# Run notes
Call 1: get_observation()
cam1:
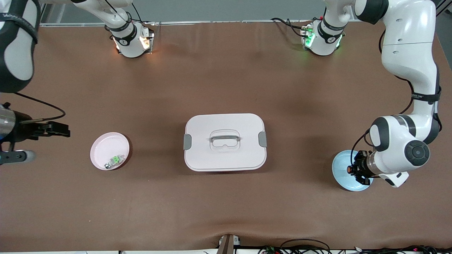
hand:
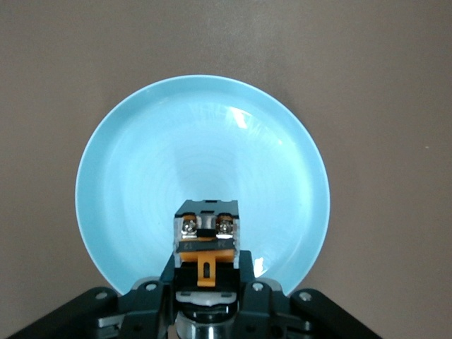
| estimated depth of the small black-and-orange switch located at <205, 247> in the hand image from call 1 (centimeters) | 12.7 |
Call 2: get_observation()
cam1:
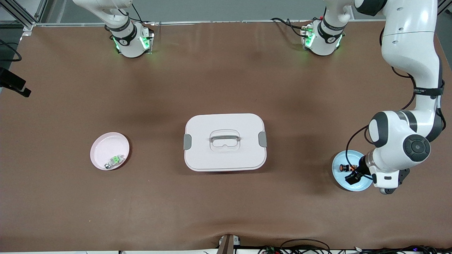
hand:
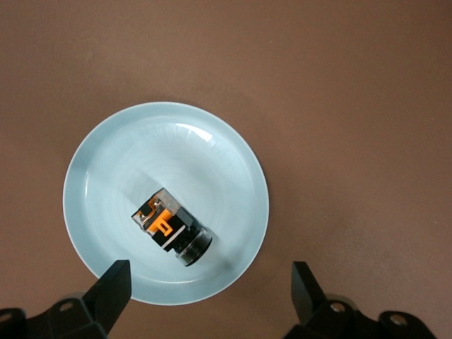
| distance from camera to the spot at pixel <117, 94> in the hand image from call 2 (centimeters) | 25.3 |
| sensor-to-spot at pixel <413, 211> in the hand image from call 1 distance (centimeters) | 21.3 |
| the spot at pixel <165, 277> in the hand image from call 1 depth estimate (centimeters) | 12.9 |
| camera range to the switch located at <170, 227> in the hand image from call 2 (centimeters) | 22.8 |
